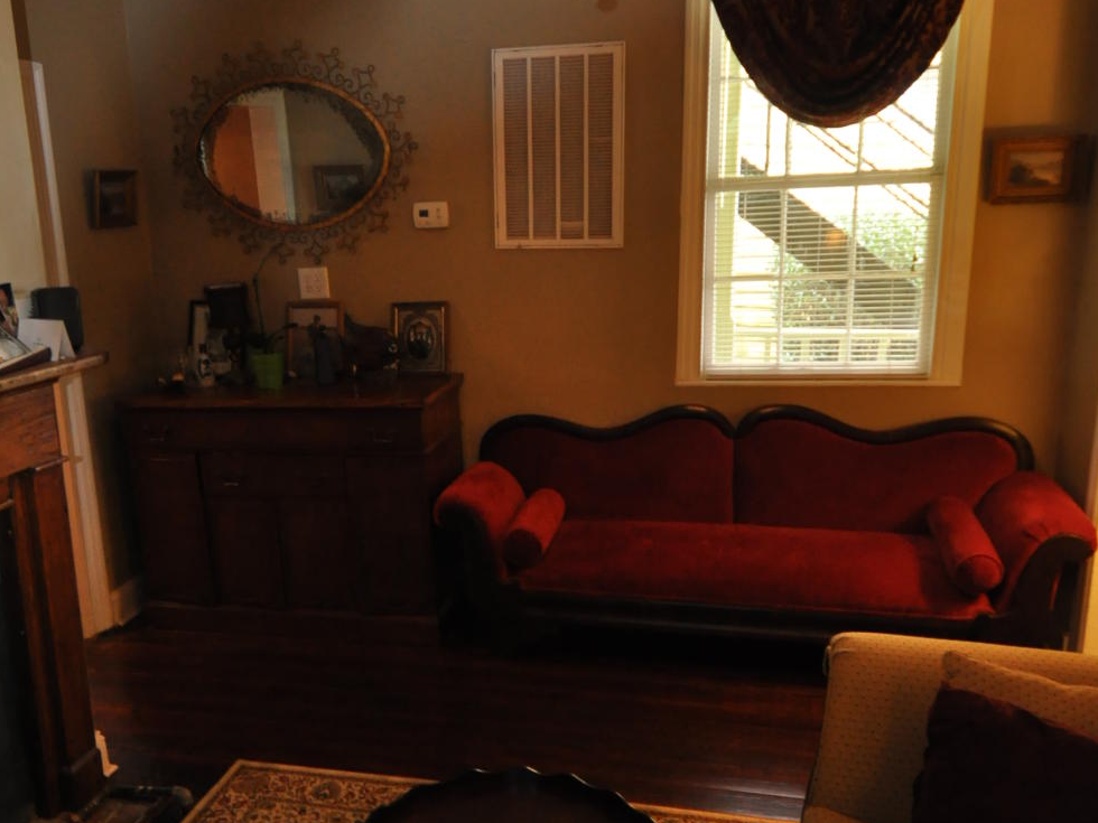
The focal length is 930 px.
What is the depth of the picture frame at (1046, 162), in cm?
286.5
